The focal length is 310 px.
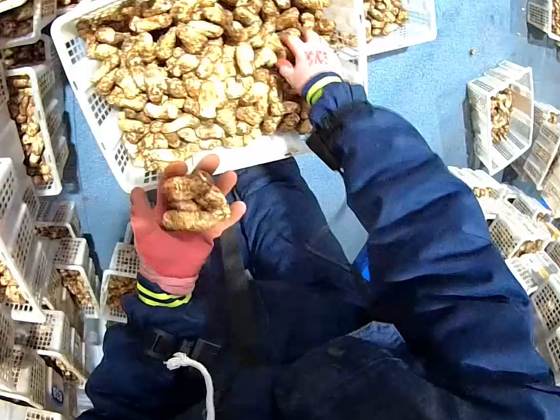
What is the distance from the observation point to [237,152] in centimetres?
56.5

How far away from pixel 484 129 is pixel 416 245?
47.60 inches

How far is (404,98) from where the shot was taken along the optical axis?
3.555 ft

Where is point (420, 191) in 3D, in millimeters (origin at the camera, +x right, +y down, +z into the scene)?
(156, -19, 320)

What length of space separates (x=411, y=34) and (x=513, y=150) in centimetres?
92.5

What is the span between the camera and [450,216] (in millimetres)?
274

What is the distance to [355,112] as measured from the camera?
0.377m

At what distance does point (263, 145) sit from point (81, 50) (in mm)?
366

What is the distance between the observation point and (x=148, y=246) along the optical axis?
0.972ft

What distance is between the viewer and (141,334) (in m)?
0.304

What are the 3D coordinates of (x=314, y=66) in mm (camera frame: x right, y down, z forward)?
(58, -214, 431)

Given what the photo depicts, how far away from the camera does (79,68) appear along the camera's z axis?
380mm

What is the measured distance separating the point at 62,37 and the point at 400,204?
51.2 cm

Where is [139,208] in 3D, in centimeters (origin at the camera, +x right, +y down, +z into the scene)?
(-13.4, -0.2, 27.7)

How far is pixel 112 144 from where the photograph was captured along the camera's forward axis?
0.474 metres

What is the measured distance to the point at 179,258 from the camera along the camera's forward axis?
328 millimetres
